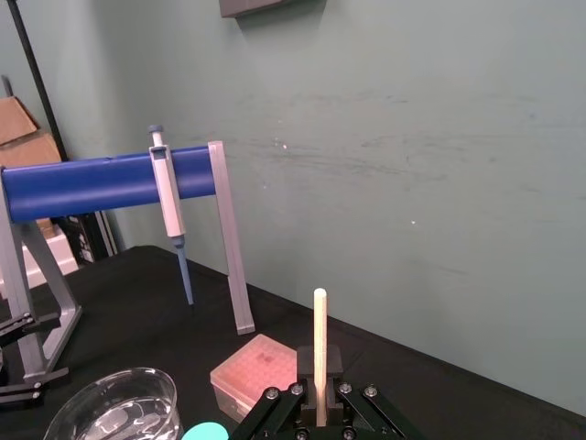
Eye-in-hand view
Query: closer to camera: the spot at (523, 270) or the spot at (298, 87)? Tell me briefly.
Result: The spot at (523, 270), it seems.
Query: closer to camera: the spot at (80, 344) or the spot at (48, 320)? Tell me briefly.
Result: The spot at (48, 320), it seems.
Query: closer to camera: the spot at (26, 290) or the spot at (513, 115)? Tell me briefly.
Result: The spot at (26, 290), it seems.
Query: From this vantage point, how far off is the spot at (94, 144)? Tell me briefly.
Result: The camera is 149.6 cm from the spot at (94, 144).
